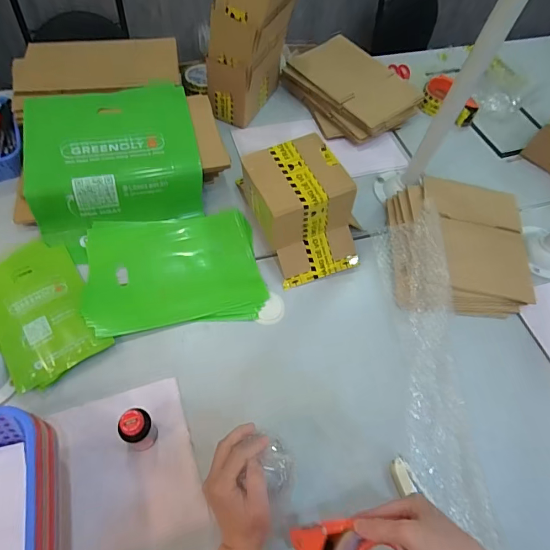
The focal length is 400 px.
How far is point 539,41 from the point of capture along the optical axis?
1207 mm

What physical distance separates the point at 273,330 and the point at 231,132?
50.7 cm

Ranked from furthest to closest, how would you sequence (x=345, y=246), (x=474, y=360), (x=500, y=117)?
(x=500, y=117) > (x=345, y=246) > (x=474, y=360)

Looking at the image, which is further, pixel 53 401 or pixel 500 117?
pixel 500 117

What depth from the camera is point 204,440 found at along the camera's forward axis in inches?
23.49

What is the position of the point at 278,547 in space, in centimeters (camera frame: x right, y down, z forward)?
(0.3, 34.7, 53.6)

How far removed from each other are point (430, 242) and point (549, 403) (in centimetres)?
31.5

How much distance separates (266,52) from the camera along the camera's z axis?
2.708 ft

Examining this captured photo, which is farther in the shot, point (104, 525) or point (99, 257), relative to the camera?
point (99, 257)

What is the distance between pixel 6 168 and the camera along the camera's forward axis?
76.2cm

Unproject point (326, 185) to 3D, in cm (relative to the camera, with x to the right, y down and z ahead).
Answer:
(9.0, -16.0, 70.1)

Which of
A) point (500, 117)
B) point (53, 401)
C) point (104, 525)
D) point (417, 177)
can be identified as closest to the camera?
point (104, 525)

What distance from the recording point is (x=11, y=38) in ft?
3.737

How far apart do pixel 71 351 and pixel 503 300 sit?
75.8 centimetres

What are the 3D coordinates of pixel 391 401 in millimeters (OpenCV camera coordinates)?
(176, 191, 635)

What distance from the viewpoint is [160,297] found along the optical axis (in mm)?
705

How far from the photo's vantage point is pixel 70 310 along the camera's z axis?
646 millimetres

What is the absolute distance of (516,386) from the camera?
0.684 metres

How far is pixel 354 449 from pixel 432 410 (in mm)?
128

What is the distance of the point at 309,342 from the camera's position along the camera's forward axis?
68.3 cm

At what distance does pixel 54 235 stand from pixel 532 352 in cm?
86.9

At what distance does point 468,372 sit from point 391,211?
33.3cm

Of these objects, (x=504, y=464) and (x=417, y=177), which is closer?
(x=504, y=464)
